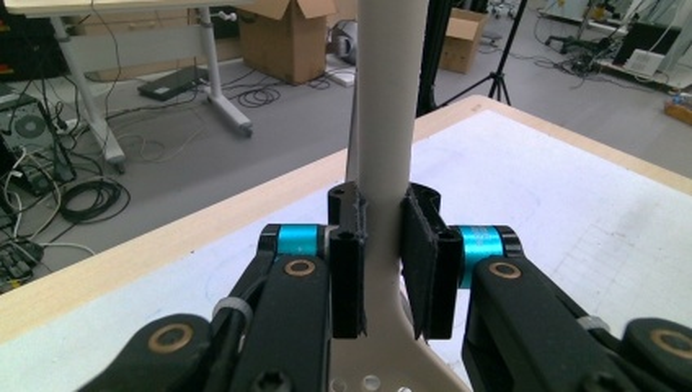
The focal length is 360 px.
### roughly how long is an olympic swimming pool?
50 metres

### What's the distance from my viewpoint to the spot at (430, 204)?
3.5 in

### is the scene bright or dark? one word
Bright

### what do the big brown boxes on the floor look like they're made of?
Cardboard

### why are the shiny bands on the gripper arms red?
They aren't red, they're a bright turquoise blue.

